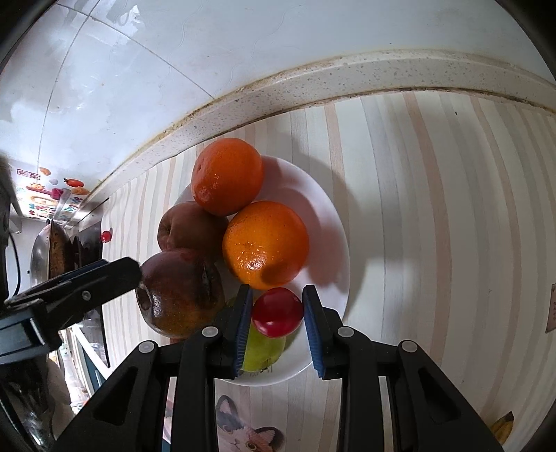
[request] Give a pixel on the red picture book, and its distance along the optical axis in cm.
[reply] I can't tell, because I don't see any red picture book.
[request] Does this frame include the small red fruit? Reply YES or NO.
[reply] YES
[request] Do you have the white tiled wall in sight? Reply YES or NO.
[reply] YES
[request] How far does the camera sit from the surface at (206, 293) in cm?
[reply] About 12.7 centimetres.
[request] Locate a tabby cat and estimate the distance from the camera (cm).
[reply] I can't see the tabby cat here.
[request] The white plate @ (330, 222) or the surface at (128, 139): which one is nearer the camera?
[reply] The white plate @ (330, 222), I think.
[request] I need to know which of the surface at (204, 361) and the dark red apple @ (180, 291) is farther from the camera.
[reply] Farther: the dark red apple @ (180, 291)
